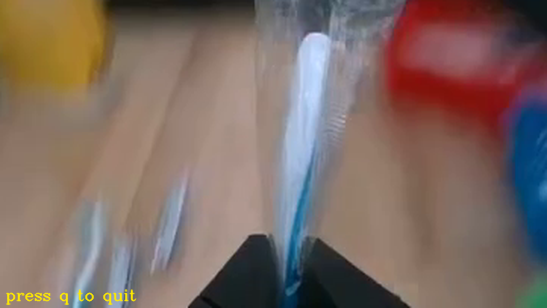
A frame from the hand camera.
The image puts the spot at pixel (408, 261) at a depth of 32.7 cm.
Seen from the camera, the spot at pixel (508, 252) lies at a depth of 33.0 cm.
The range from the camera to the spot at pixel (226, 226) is 35.4 cm.
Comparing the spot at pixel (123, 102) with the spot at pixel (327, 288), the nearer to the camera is the spot at pixel (327, 288).
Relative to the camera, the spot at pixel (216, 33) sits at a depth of 55.8 cm.
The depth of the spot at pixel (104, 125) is 44.6 cm.
